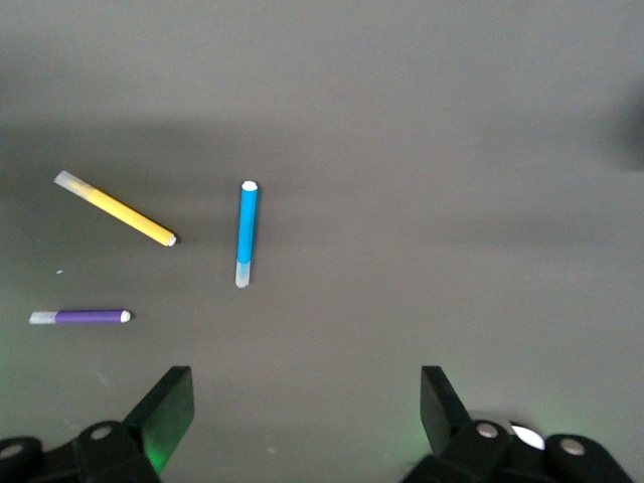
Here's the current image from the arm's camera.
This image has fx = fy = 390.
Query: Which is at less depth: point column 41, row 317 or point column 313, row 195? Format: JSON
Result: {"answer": "point column 313, row 195"}
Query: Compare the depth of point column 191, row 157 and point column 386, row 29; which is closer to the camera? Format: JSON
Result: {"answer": "point column 386, row 29"}
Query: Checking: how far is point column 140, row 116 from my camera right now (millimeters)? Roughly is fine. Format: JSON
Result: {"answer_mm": 372}
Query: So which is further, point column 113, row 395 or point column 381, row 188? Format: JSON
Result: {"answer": "point column 113, row 395"}
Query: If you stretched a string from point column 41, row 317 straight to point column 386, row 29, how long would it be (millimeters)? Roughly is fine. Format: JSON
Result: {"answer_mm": 542}
